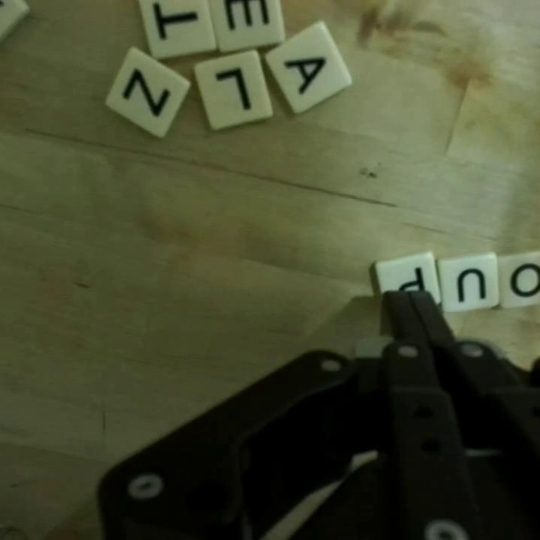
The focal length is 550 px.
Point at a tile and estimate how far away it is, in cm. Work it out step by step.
Position in the image: (305, 62)
Edge pixels: (292, 37), (326, 99)
Span in the image = √((326 − 292)² + (99 − 37)²) = 71 px
True span ≈ 1.9 cm
Depth = focal length × true span ÷ span in the image = 550 × 1.9 ÷ 71 = 14.7 cm
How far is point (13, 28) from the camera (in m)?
0.154
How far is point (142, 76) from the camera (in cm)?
15.5
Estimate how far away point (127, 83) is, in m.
0.156
